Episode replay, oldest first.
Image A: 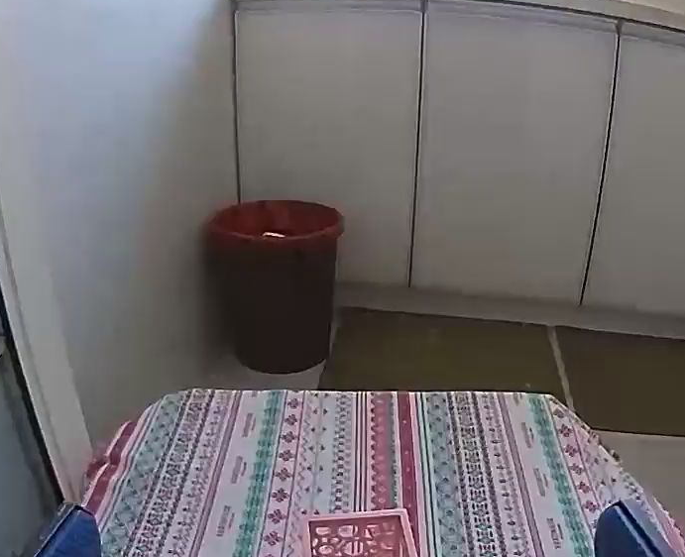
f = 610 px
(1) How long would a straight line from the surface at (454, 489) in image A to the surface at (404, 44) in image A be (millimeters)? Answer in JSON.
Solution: {"answer_mm": 928}
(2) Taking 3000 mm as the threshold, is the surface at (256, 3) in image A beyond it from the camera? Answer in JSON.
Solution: {"answer": false}
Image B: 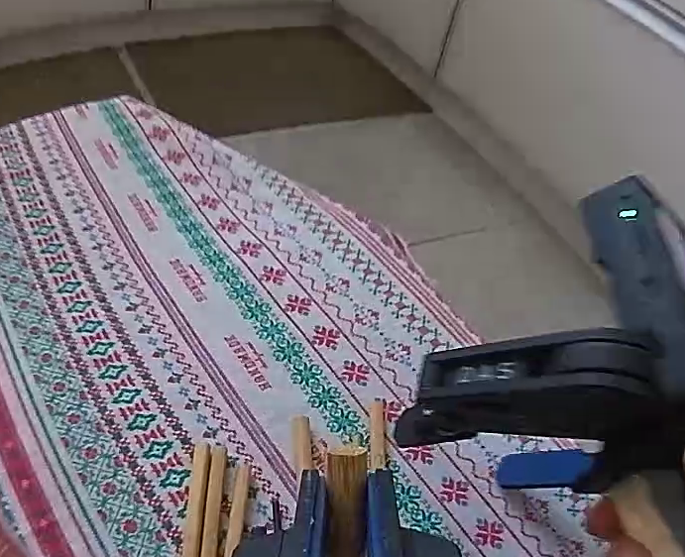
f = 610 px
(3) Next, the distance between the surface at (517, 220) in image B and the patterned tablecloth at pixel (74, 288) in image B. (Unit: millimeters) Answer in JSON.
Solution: {"answer_mm": 748}
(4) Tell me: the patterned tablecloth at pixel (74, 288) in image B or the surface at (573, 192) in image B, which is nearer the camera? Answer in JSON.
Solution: {"answer": "patterned tablecloth at pixel (74, 288) in image B"}
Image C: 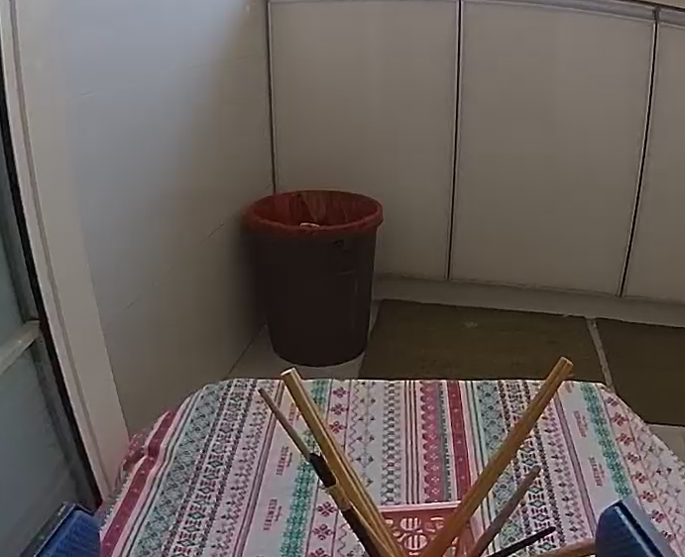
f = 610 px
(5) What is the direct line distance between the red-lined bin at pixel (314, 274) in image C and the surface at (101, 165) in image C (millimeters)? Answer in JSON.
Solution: {"answer_mm": 508}
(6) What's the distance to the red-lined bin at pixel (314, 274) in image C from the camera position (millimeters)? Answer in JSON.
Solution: {"answer_mm": 1141}
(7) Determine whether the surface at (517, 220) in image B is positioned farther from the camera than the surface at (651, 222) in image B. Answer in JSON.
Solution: {"answer": true}
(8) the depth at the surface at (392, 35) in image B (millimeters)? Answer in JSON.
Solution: {"answer_mm": 1127}
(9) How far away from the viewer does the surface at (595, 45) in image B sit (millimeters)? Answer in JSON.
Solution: {"answer_mm": 740}
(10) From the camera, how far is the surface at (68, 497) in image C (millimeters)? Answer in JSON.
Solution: {"answer_mm": 519}
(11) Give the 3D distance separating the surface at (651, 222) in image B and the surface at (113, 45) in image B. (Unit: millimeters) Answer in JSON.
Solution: {"answer_mm": 1164}
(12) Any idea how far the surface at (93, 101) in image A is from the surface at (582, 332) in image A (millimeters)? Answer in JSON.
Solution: {"answer_mm": 1173}
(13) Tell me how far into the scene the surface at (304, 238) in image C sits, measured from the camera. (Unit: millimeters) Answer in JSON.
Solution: {"answer_mm": 1106}
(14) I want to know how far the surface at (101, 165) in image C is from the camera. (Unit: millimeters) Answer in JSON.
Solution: {"answer_mm": 722}
